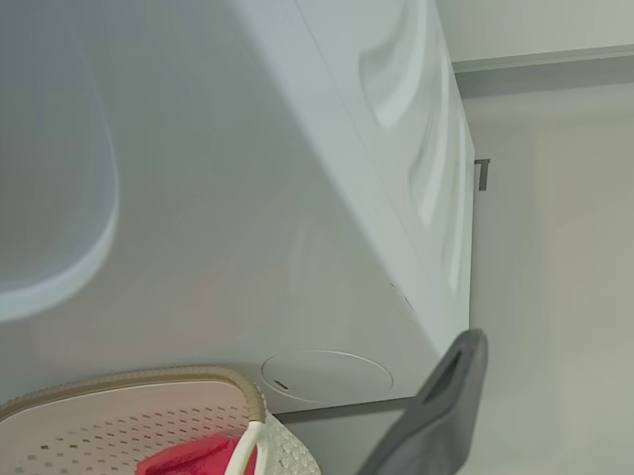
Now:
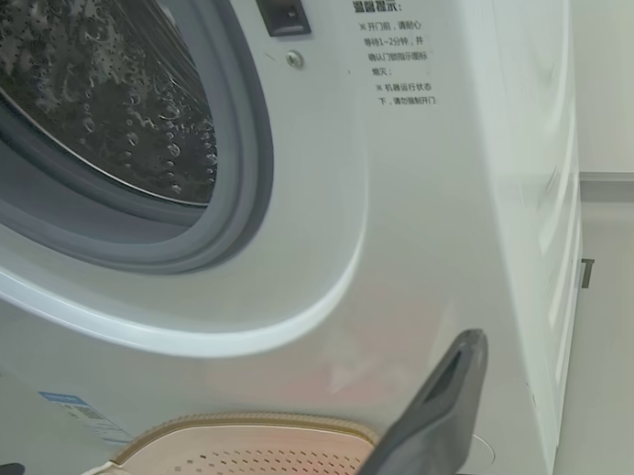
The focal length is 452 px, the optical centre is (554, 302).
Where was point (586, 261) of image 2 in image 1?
[481, 162]
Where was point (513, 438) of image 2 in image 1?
[403, 352]
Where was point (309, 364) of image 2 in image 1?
[127, 308]
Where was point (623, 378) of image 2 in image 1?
[531, 276]
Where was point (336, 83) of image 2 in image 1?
out of view
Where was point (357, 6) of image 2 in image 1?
out of view
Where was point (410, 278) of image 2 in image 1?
[190, 170]
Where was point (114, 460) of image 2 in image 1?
out of view
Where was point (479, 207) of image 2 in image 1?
[231, 47]
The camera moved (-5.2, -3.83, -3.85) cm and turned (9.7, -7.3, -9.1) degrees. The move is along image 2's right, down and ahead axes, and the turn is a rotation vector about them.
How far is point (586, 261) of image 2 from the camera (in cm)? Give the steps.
Same point in image 1: (481, 162)
Lens distortion: small
With the camera's turn undone = (481, 162) rotated by (-9.7, 7.3, 9.1) degrees = (557, 238)
Shift in x = 557 − 586 = -29 px
Pixels from centre = 557 − 554 = 3 px
Depth = (focal length × move right − pixels from centre × move ahead) / shift = (452 × (-5.2) − 3 × (-3.85)) / (-29) = (-2350.4 − (-11.55)) / (-29) = -2338.85 / (-29) = 80.6 cm
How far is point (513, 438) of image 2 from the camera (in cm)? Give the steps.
Same point in image 1: (403, 352)
Lens distortion: small
With the camera's turn undone = (403, 352) rotated by (-9.7, 7.3, 9.1) degrees = (449, 408)
Shift in x = 449 − 513 = -64 px
Pixels from centre = 449 − 554 = -105 px
Depth = (focal length × move right − pixels from centre × move ahead) / shift = (452 × (-5.2) − (-105) × (-3.85)) / (-64) = (-2350.4 − 404.25) / (-64) = -2754.65 / (-64) = 43.0 cm
